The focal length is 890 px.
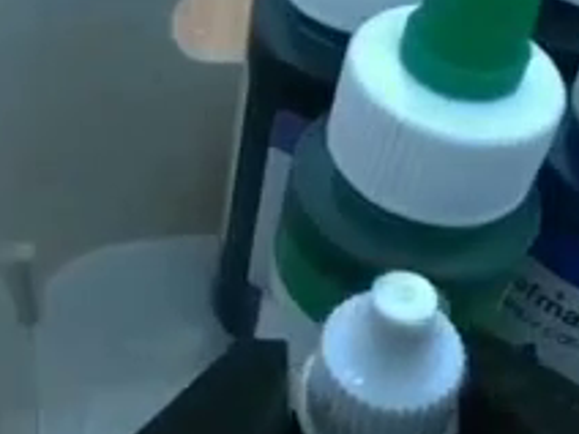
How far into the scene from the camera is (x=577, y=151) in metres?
0.13

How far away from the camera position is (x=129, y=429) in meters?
0.17

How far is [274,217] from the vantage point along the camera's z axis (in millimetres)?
158

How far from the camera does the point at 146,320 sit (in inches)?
7.61

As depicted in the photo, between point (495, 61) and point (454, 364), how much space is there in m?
0.04

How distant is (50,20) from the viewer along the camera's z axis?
0.518 ft

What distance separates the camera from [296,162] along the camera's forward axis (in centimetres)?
12.2

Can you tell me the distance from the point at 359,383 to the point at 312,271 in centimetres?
3.3

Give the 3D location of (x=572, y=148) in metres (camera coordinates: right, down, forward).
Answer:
(0.041, -0.010, 0.128)

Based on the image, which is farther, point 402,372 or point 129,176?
point 129,176

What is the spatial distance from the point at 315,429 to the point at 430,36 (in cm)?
4.6

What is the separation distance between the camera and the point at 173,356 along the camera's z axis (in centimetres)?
18.8

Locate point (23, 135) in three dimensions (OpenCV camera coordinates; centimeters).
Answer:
(-5.1, -1.6, 16.8)

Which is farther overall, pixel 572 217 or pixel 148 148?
pixel 148 148

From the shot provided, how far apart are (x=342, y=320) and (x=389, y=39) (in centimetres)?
3.6

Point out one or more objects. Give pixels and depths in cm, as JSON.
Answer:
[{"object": "pale grey plastic caddy", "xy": [58, 66], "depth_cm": 16.5}]

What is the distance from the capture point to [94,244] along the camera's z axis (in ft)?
0.66

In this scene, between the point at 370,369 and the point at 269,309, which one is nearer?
the point at 370,369
